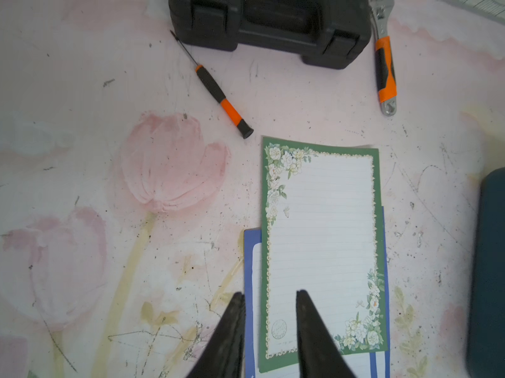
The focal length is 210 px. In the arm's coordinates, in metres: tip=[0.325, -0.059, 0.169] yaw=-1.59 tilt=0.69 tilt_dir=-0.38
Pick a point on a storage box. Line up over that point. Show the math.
Storage box: at (503, 261)
Going straight down, the gripper lands at: (233, 255)
Offset right in the image ≈ 0.375 m
Offset up in the image ≈ -0.019 m
Image right, in the arm's axes = (cos(yaw), sin(yaw)) = (cos(-1.59), sin(-1.59)) = (-0.019, -1.000)
Image up, in the arm's axes = (-sin(yaw), cos(yaw)) = (1.000, -0.019)
Move = offset right · image right + offset up · image up = 0.375 · (-0.019, -1.000) + (-0.019) · (1.000, -0.019) = (-0.026, -0.375) m
Goal = tip + move = (0.325, -0.059) + (-0.026, -0.375) = (0.299, -0.434) m
Length of the move = √((-0.026)² + (-0.375)²) = 0.376 m
Lined up before the move (within 0.02 m)? 0.376 ≥ 0.02, so no
